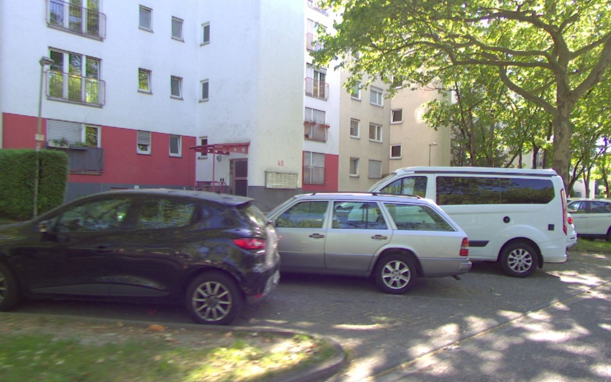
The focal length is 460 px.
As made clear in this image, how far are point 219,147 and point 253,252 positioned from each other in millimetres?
14831

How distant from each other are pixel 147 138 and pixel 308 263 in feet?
52.7

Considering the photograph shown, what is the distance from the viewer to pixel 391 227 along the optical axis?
279 inches

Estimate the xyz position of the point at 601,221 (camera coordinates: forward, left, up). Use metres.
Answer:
(15.98, -9.95, -1.00)

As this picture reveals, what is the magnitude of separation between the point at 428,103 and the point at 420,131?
624cm

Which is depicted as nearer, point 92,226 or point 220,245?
point 220,245

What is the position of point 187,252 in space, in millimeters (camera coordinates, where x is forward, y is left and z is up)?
(4865, 1264, -632)

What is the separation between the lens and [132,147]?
20376 mm

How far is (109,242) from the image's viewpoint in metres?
5.02

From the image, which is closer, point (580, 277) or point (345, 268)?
point (345, 268)

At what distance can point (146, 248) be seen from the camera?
16.3 feet

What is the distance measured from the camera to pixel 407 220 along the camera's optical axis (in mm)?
8485

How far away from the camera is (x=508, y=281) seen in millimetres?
8358

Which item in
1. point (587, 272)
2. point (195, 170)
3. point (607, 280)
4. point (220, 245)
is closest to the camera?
point (220, 245)

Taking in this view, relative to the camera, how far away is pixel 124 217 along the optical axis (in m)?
5.08

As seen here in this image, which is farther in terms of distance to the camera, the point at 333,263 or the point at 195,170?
the point at 195,170

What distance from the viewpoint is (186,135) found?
22573 millimetres

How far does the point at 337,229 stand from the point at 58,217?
3879mm

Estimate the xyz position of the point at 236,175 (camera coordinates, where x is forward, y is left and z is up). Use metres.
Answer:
(21.25, 3.22, 0.68)

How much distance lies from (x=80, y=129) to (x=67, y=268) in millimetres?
19744

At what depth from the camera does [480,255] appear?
9164 millimetres

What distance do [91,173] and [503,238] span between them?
16326mm

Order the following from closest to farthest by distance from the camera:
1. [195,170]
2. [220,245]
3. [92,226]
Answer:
[220,245]
[92,226]
[195,170]
